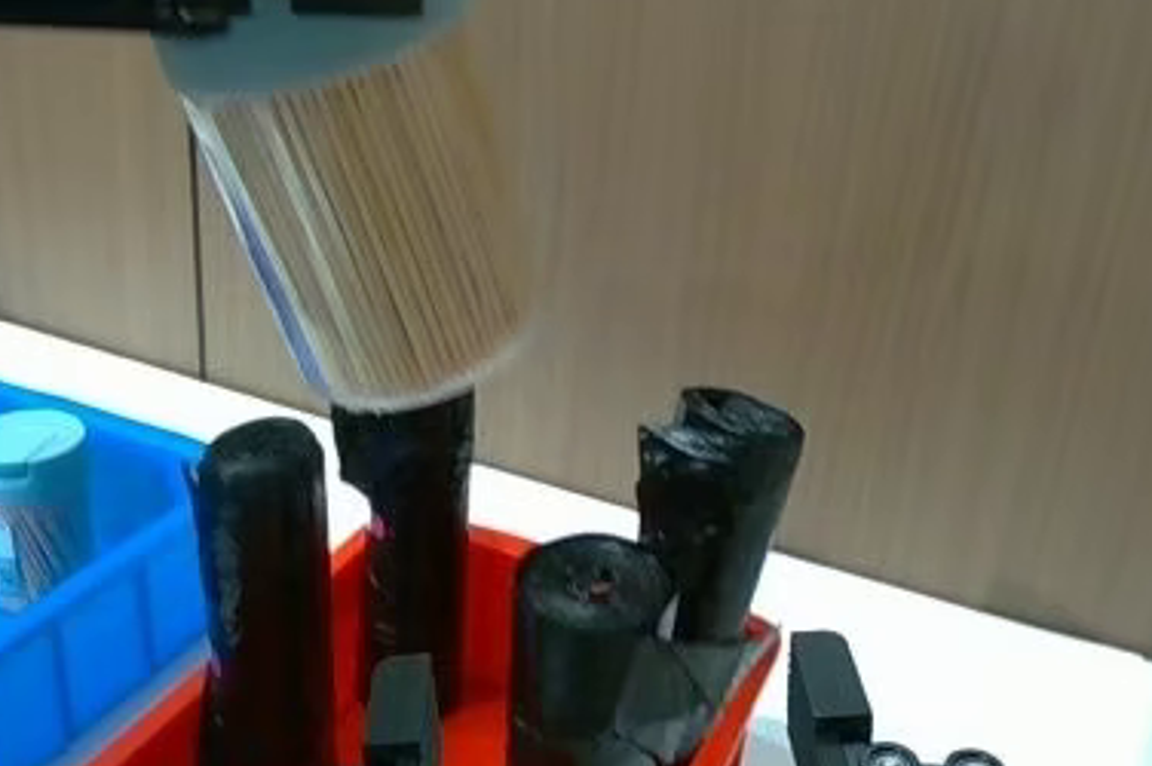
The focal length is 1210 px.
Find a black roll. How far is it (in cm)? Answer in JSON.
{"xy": [595, 592], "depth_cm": 31.5}
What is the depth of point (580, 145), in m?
0.606
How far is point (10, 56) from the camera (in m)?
0.735
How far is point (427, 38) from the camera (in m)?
0.174
